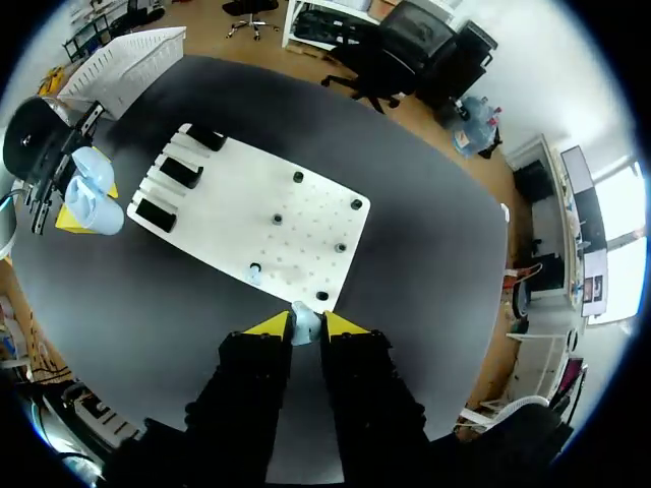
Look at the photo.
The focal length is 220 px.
Please report the distance between the lens and the white board @ column 234, row 203. Roughly is fine.

24 centimeters.

What's the range from the camera to the pegs @ column 296, row 176? Roughly is fine.

26 centimeters.

Guess how far the spot at pixel column 279, row 64 is from the lens. Roughly is fine.

126 centimeters.

what depth is the table @ column 426, row 265 at
Roughly is fine.

29 centimeters.

What's the depth of the spot at pixel column 334, row 258 in this frame? Roughly is fine.

26 centimeters.

What's farther from the viewpoint: the spot at pixel column 280, row 86 or the spot at pixel column 201, row 185?

The spot at pixel column 280, row 86.

